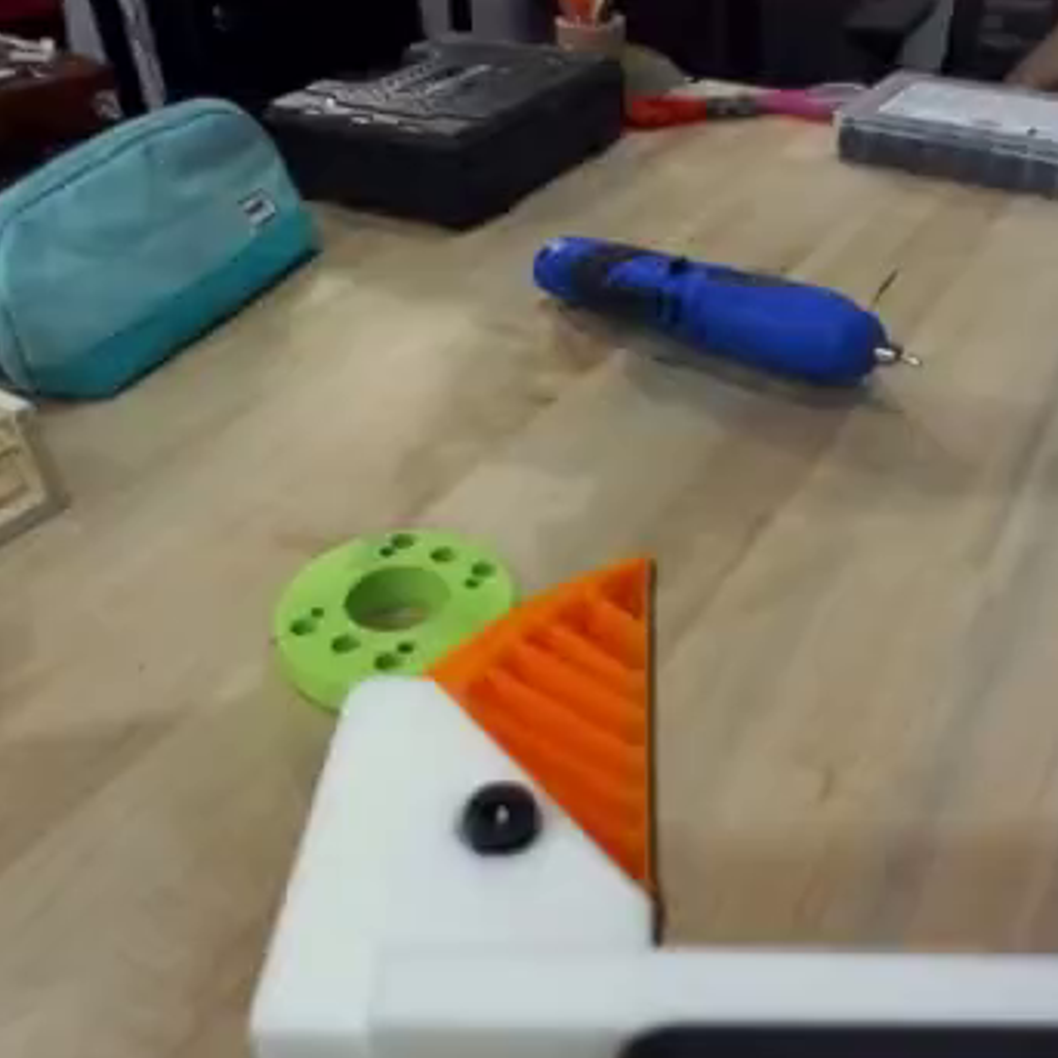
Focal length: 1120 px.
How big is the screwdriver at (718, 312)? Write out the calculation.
Real size ≈ 21.4 cm
Endpoints: (535, 272), (912, 356)
Size in pixels = sqrt((912 - 535)^2 + (356 - 272)^2) = 386 px
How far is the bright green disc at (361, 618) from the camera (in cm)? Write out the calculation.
Real size ≈ 8.5 cm
Endpoints: (282, 658), (489, 554)
Size in pixels = sqrt((489 - 282)^2 + (658 - 554)^2) = 232 px
Distance = focal length * real size / size in pixels = 1120 * 8.5 / 232 = 41.0 cm
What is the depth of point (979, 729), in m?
0.391
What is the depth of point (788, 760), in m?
0.380
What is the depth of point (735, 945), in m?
0.325
